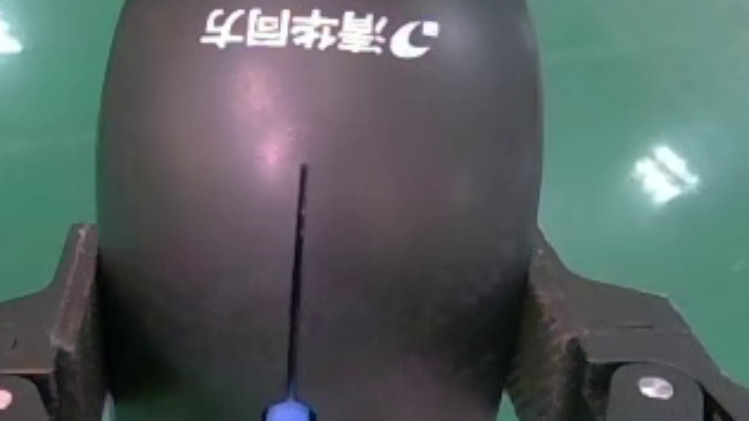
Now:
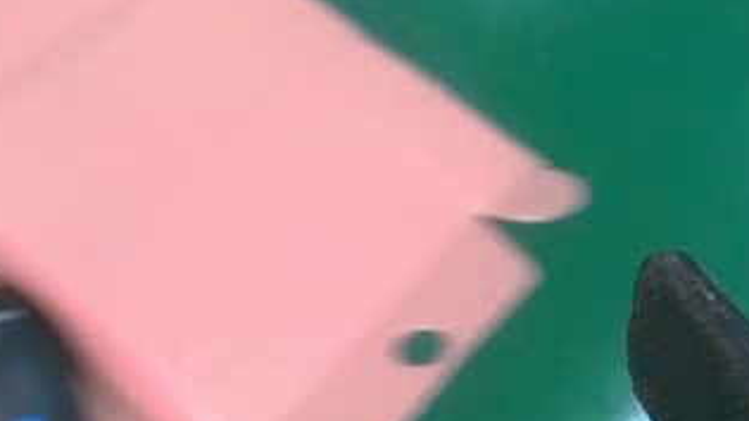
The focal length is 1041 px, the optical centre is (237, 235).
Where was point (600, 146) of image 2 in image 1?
out of view
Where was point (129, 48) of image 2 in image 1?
out of view
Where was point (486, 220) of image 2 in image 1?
out of view
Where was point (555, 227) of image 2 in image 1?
out of view
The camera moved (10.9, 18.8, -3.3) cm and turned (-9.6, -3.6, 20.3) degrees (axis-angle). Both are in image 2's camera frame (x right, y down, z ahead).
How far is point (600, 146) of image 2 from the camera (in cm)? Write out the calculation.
Match in image 1: out of view, so can't triangulate
Estimated depth: about 56.1 cm
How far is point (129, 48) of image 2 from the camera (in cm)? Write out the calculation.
Match in image 1: out of view, so can't triangulate
Estimated depth: about 55.9 cm
